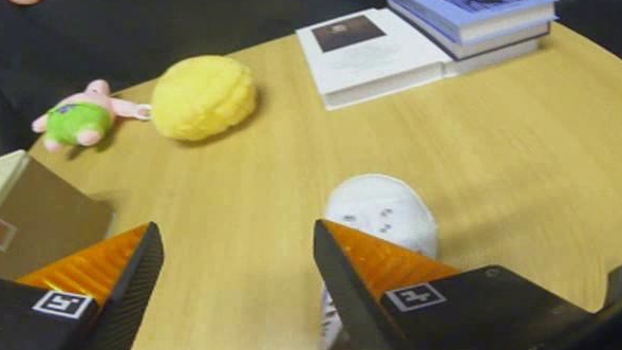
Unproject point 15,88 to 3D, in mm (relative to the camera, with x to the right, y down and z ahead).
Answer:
(-904, -266, 749)

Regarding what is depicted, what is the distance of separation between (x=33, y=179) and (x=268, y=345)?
0.270 metres

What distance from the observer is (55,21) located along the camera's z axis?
0.597m

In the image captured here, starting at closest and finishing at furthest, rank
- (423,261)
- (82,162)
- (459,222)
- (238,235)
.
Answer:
(423,261), (459,222), (238,235), (82,162)

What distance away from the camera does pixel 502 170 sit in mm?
266

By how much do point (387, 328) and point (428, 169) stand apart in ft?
0.777

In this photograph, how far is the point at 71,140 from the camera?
1.530ft

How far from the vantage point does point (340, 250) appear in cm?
12.8

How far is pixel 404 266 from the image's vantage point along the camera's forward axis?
4.51 inches

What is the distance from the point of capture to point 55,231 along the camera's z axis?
0.898ft

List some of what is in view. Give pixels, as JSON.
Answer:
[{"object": "white shoe", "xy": [382, 212]}, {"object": "table", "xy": [530, 159]}]

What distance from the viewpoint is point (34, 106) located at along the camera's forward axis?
2.700ft

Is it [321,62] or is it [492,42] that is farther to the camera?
[321,62]

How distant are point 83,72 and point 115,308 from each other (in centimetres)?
93.4

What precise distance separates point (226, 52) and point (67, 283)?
0.777 metres

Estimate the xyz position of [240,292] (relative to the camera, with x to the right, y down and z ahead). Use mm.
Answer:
(-51, 111, 263)

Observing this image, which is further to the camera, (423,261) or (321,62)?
(321,62)

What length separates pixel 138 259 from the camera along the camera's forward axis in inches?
4.37
